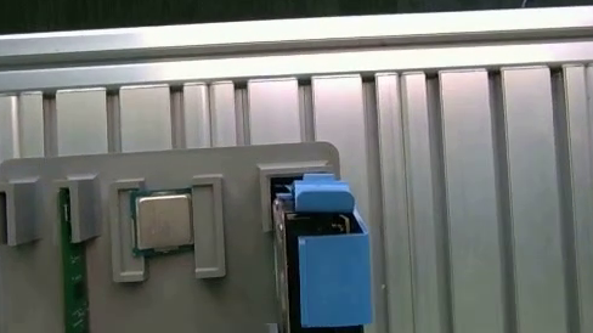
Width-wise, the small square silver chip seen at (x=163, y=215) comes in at 0.031m.
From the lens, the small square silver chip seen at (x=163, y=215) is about 0.274m away.
